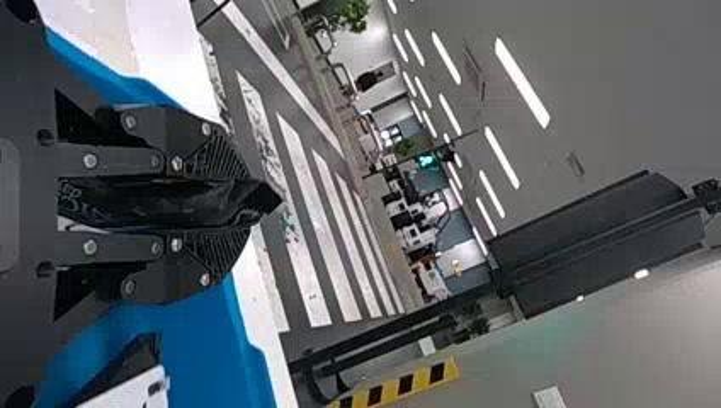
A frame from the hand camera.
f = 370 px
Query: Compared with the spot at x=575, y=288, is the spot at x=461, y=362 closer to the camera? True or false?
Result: false
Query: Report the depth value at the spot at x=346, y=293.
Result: roughly 348 centimetres
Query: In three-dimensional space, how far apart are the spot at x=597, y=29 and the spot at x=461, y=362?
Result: roughly 264 centimetres
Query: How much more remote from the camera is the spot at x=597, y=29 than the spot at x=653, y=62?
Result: roughly 39 centimetres
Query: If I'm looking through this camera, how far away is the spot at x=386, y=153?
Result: roughly 775 centimetres
